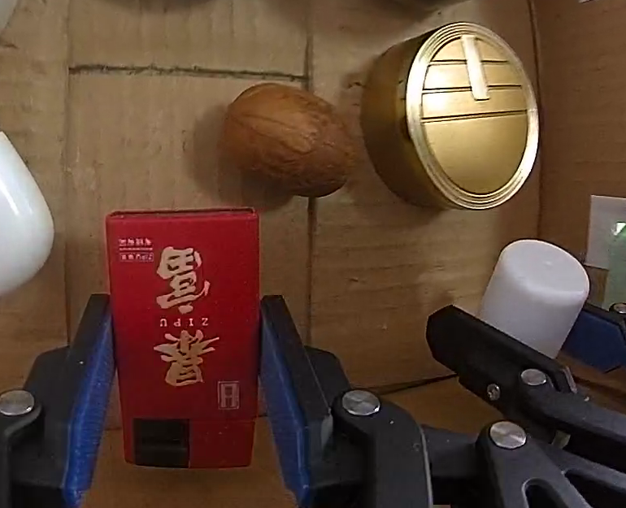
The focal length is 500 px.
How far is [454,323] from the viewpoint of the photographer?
150mm

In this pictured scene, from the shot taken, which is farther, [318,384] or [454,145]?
[454,145]

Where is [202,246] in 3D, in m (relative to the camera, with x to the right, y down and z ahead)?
(-0.023, -0.001, 0.106)

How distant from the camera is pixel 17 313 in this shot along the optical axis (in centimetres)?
13.2

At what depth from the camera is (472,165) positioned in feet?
0.52

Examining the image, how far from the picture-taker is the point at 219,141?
15.3cm

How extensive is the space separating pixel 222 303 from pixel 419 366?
0.12 metres

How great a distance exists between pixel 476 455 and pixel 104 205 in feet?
0.40

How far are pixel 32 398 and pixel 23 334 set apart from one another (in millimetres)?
75

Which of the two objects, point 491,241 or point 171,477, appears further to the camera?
point 491,241

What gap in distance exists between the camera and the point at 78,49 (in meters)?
0.13

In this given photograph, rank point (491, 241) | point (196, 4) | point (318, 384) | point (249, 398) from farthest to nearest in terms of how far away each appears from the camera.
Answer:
point (491, 241) → point (196, 4) → point (249, 398) → point (318, 384)

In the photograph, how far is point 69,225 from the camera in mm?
136

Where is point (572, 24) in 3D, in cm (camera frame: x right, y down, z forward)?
(12.3, -9.2, 18.5)

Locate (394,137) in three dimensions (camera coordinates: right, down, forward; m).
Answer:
(0.027, -0.036, 0.156)

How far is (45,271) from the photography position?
0.13m

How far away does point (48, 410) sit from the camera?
7.2cm

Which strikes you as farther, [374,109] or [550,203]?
[550,203]

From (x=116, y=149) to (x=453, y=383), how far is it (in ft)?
0.53

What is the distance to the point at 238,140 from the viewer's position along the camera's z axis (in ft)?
0.45

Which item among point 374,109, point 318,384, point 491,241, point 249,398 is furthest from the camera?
point 491,241

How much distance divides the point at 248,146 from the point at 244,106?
0.01 metres

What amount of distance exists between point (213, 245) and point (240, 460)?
2.27 inches
